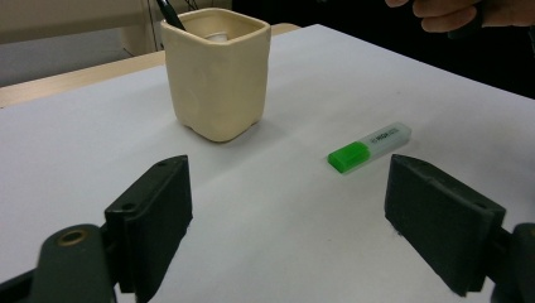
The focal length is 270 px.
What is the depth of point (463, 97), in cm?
43.7
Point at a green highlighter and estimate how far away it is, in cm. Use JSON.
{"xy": [369, 145], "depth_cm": 30.1}
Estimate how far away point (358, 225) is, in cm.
24.0
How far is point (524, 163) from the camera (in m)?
0.326
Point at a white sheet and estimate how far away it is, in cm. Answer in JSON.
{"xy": [271, 253], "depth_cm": 21.4}
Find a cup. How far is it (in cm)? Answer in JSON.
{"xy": [216, 70], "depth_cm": 24.5}
